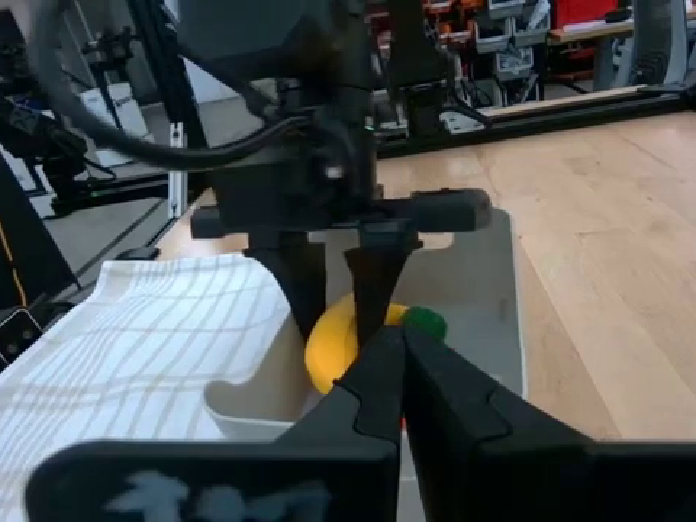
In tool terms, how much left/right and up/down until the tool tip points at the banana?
left: 2.4 centimetres, then down: 8.1 centimetres

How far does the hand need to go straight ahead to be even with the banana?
13.8 centimetres

